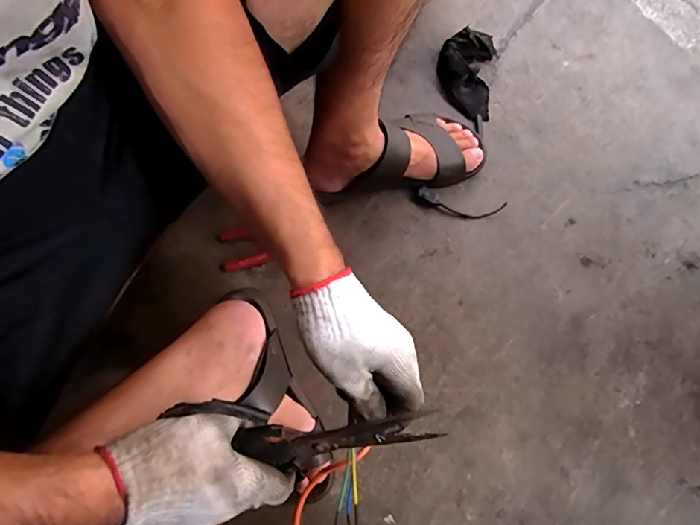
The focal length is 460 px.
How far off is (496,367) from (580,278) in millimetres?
170

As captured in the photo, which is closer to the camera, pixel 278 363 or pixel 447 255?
pixel 278 363

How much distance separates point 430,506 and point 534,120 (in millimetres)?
550

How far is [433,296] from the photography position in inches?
24.27

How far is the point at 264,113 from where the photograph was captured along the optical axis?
33.4cm

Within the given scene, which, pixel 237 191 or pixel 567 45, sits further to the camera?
pixel 567 45

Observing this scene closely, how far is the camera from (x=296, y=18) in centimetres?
34.6

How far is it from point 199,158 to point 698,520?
0.692m

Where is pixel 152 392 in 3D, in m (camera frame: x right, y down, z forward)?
(-0.186, 0.123, 0.454)

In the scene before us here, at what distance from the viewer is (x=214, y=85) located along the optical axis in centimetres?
31.7

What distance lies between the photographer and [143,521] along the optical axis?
328 mm

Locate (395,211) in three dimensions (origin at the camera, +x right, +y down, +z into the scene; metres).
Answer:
(0.065, -0.072, 0.646)

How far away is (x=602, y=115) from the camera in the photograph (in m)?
0.657

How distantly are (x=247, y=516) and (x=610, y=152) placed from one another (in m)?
0.685

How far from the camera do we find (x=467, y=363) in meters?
0.597

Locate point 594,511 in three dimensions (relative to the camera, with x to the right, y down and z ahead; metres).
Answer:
(0.301, 0.307, 0.550)

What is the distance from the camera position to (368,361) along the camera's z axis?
13.14 inches

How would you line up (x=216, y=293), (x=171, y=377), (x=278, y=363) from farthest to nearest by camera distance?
(x=216, y=293) → (x=278, y=363) → (x=171, y=377)

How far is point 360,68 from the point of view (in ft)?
1.392

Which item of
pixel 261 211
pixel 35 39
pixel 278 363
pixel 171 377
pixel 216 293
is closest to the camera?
pixel 35 39

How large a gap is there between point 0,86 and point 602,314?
649 mm

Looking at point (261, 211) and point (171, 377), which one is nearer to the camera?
point (261, 211)

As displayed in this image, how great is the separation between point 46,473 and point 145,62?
0.880 ft
